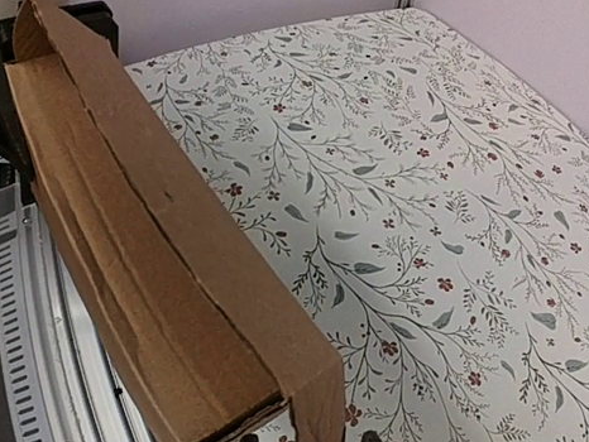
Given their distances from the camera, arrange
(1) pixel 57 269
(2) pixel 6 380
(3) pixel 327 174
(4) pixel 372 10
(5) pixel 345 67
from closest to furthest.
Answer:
(2) pixel 6 380 → (1) pixel 57 269 → (3) pixel 327 174 → (5) pixel 345 67 → (4) pixel 372 10

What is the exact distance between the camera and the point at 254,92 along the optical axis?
0.612 metres

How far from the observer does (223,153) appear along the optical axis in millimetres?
529

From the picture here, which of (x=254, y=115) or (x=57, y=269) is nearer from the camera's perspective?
(x=57, y=269)

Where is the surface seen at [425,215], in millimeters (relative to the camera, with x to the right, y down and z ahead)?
(150, -7, 481)

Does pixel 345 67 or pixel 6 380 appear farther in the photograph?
pixel 345 67

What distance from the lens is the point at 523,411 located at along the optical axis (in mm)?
339

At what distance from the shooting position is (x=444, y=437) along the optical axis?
32.7 centimetres

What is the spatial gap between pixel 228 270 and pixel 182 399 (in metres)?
0.040

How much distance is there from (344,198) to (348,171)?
46 mm

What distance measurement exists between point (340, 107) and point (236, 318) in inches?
20.65

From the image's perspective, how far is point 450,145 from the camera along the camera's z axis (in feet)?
1.837

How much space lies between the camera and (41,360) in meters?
0.349

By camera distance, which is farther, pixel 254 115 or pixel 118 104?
pixel 254 115

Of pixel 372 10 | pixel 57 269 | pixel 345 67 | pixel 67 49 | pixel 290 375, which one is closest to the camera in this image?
pixel 290 375

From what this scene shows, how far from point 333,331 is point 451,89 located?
0.468 m

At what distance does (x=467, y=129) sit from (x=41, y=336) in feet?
1.970

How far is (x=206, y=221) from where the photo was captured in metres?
0.135

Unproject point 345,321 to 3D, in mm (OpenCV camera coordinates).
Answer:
(48, 94, 397)

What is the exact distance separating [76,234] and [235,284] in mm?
52

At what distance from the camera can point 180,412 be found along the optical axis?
100 millimetres

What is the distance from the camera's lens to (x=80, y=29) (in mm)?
157

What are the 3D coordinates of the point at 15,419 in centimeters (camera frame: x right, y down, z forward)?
(-25.9, 18.2, 31.1)
